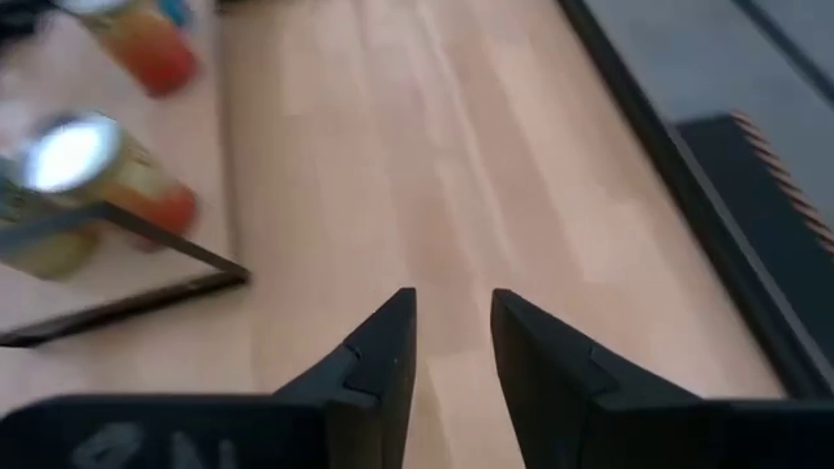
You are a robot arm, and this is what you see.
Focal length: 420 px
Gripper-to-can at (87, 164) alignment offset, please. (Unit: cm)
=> left 22.0 cm, up 0.3 cm
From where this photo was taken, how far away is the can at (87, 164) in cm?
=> 26.4 cm
